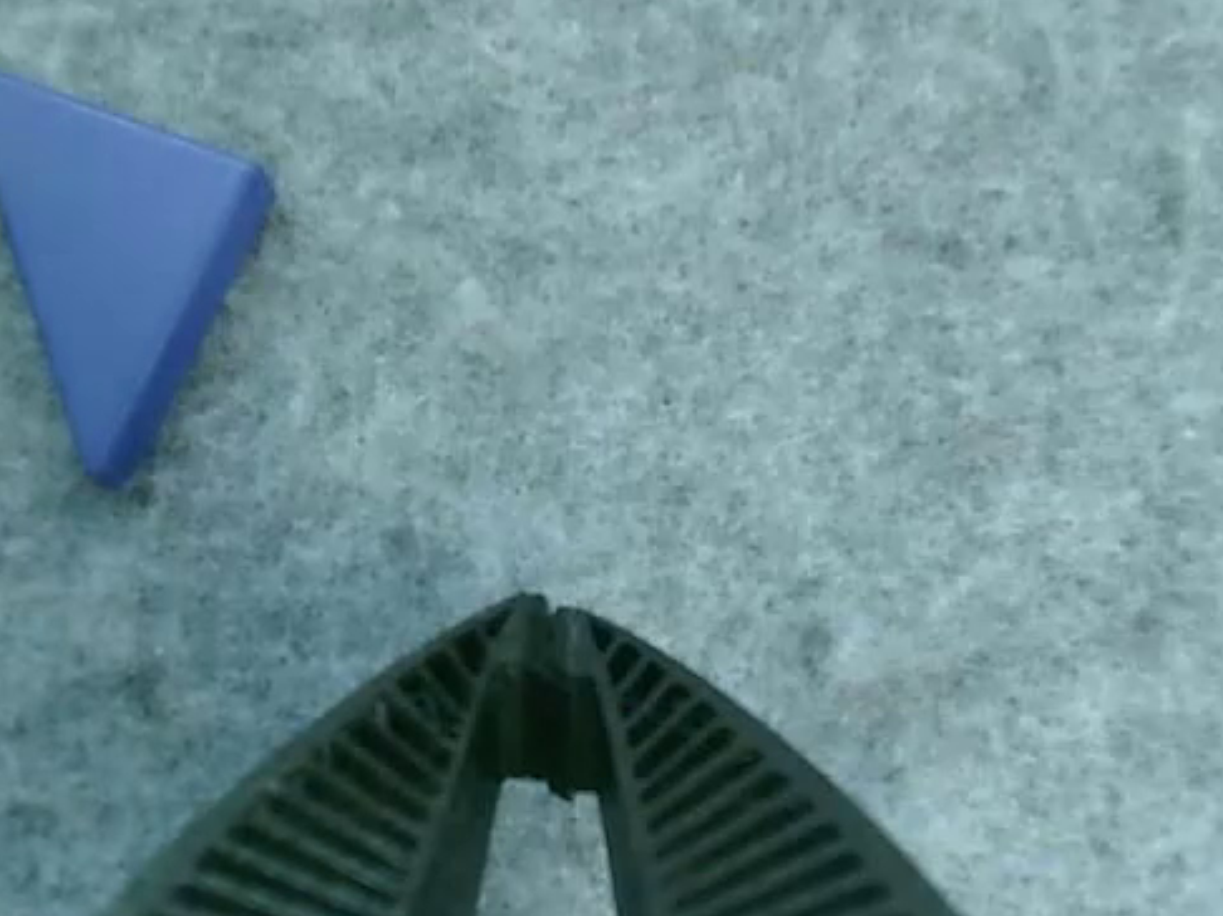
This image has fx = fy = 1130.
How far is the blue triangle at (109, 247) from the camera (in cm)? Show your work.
Actual size ≈ 3.4 cm
Opposite edges: (20, 278), (273, 193)
Size in pixels = √((273 - 20)² + (278 - 193)²) = 267 px
Depth = focal length × actual size / size in pixels = 1130 × 3.4 / 267 = 14.4 cm
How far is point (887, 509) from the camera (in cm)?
14.6
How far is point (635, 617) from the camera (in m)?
0.143
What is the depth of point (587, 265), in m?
0.155
